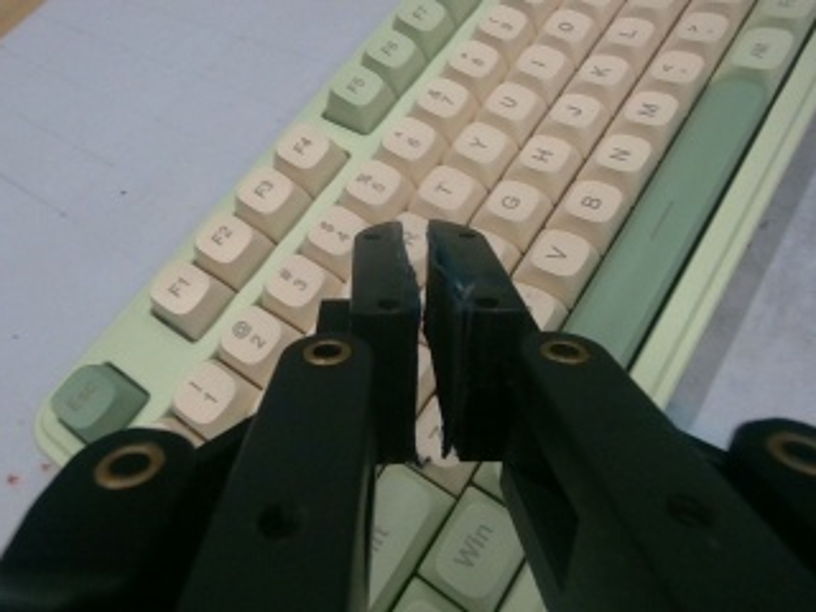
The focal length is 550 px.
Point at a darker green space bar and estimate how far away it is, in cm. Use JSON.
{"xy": [620, 304], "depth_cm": 13.7}
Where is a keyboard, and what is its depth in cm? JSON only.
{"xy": [582, 126], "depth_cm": 16.2}
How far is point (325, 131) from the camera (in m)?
0.184
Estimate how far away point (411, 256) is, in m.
0.152
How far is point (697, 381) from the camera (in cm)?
15.0
